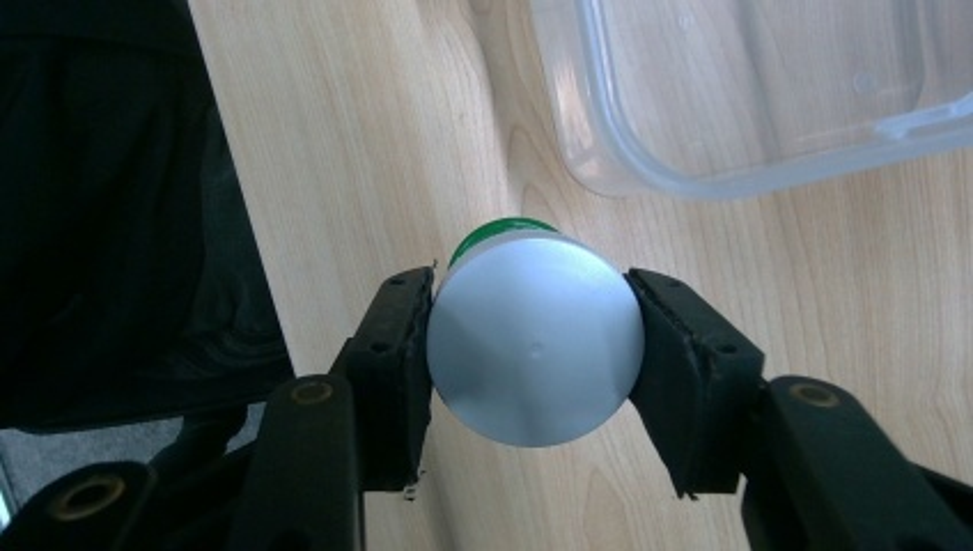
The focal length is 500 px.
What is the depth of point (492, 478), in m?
0.256
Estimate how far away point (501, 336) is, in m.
0.087
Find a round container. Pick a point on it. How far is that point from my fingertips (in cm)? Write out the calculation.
Where the fingertips would meet: at (525, 304), depth: about 11.2 cm
Round container: at (535, 343), depth: about 8.8 cm
Ahead = object depth - fingertip depth = 8.8 - 11.2 = -2.4 cm
Right of the fingertips: about 0.0 cm
Down from the fingertips: about 0.5 cm
Total distance = sqrt(ahead^2 + right^2 + down^2) = sqrt((-2.4)^2 + 0.0^2 + 0.5^2) = 2.5 cm
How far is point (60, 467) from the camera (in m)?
0.939
